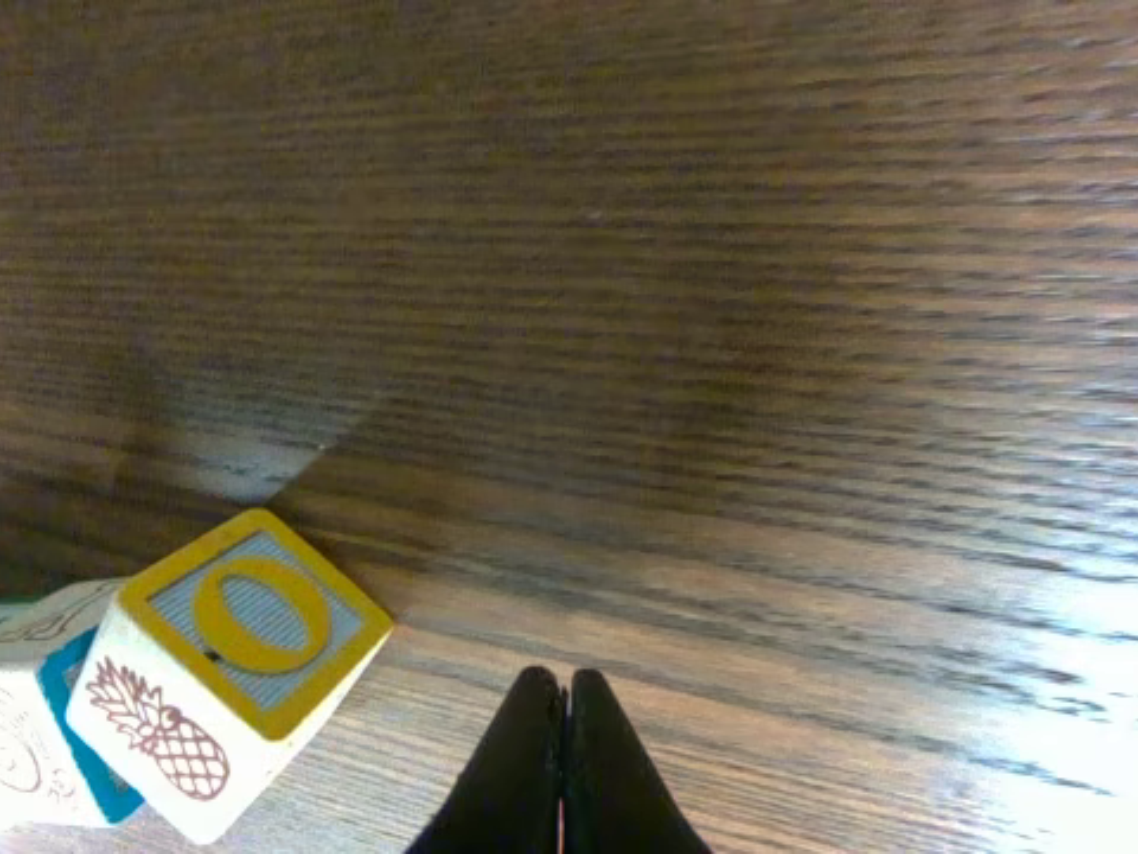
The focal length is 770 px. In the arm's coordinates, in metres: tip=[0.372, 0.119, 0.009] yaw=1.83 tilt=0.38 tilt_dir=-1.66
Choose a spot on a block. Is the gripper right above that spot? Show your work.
Block: pixel (240, 639)
Where the gripper would land: (601, 631)
Error right in the image ≈ -0.046 m
Error up in the image ≈ 0.001 m
Image right, in the arm's axes = (cos(yaw), sin(yaw)) = (cos(1.83), sin(1.83)) = (-0.256, 0.967)
Image up, in the arm's axes = (-sin(yaw), cos(yaw)) = (-0.967, -0.256)
Move = error right * image right + error up * image up = -0.046 * (-0.256, 0.967) + 0.001 * (-0.967, -0.256) = (0.011, -0.045) m
Goal = tip + move = (0.372, 0.119) + (0.011, -0.045) = (0.383, 0.074) m
Distance to move = sqrt(0.011^2 + (-0.045)^2) = 0.046 m
Lined up (within 0.02 m)? 0.046 >= 0.02, so no
